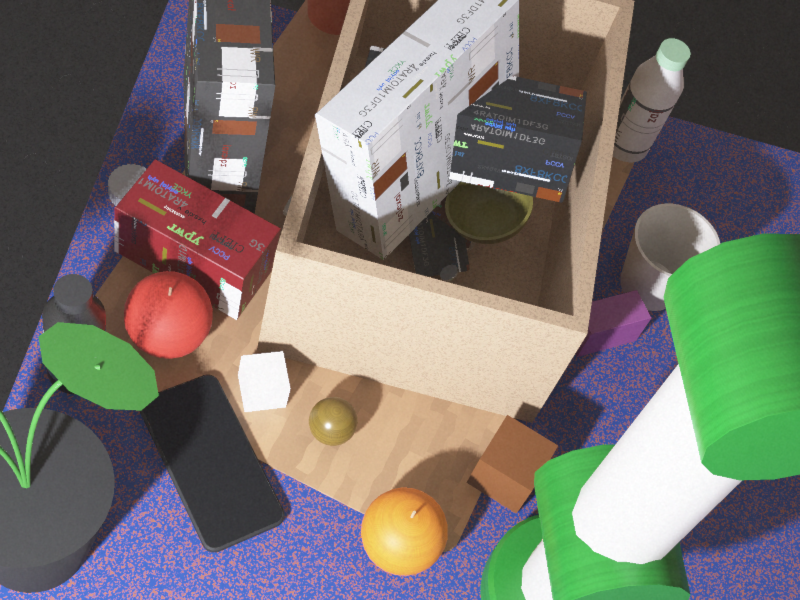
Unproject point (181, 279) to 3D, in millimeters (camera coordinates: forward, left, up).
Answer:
(1178, 189, 18)

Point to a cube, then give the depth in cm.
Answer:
(263, 381), 117.6 cm

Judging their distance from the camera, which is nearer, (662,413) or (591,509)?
(662,413)

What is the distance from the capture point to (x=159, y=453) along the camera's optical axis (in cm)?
116.2

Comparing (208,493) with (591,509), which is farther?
(208,493)

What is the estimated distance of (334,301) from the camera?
1136mm

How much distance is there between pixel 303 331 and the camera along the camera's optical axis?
46.75 inches

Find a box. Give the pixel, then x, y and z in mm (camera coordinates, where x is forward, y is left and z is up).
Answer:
(412, 118), at (1120, -10, 149)

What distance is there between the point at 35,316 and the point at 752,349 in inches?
53.48

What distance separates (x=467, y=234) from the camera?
122.6 centimetres

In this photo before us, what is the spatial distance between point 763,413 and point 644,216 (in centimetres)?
58.4

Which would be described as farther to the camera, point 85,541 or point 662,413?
point 85,541

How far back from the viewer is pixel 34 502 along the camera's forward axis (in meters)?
1.007

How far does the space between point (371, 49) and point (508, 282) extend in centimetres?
26.2

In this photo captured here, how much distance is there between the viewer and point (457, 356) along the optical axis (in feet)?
3.845

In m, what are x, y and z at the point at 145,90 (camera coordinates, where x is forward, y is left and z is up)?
(1.359, 0.254, 0.209)

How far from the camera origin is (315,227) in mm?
1307

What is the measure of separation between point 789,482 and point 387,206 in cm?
46.1

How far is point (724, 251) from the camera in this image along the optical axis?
0.775m
